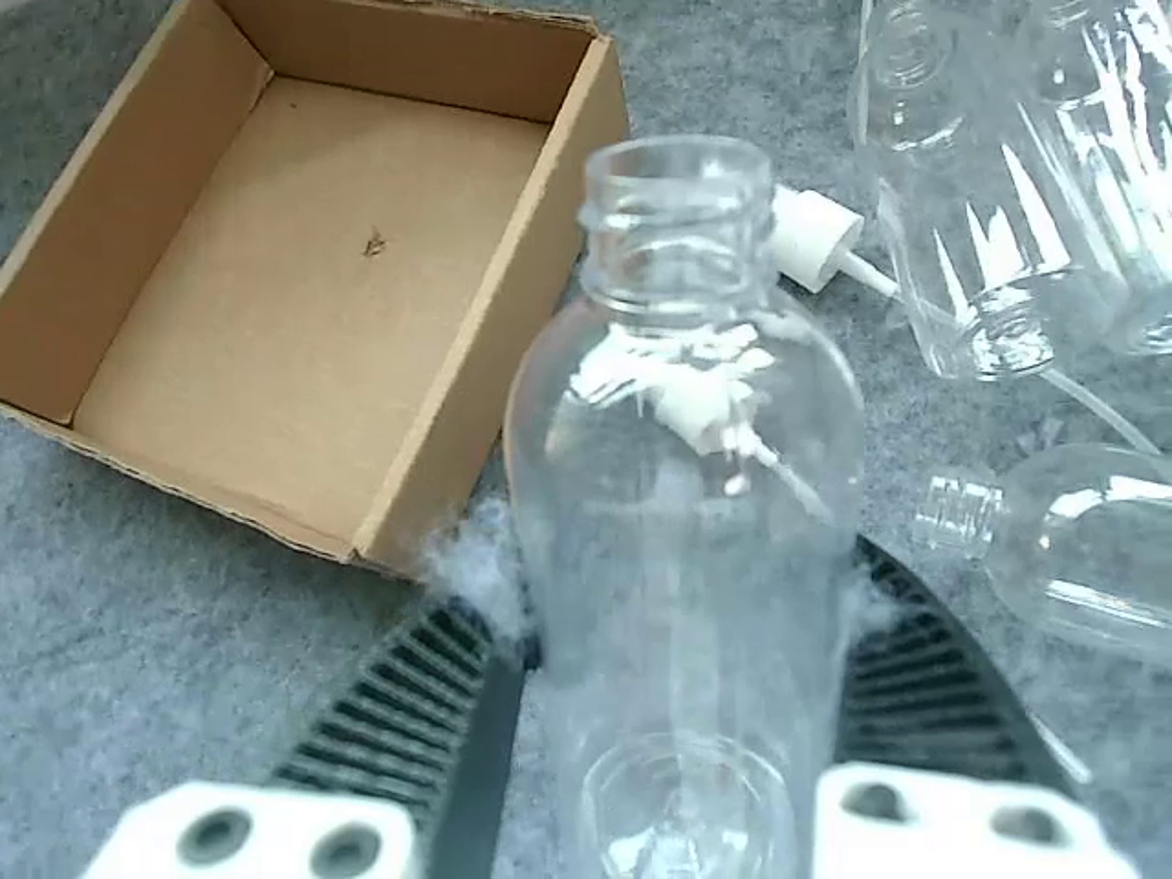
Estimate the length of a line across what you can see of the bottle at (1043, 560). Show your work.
Physical span ≈ 4.1 cm
Opposite edges: (1043, 453), (1043, 627)
Span in pixels = 627 - 453 = 174 px
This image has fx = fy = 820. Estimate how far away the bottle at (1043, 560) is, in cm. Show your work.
Distance from the camera = focal length · physical span / span in pixels = 820 · 4.1 / 174 = 19.3 cm
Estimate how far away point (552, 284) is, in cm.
23.5
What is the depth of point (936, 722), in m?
0.089
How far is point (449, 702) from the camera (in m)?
0.099
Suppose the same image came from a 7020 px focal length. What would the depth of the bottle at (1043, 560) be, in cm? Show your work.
Distance from the camera = focal length · physical span / span in pixels = 7020 · 4.1 / 174 = 165.4 cm
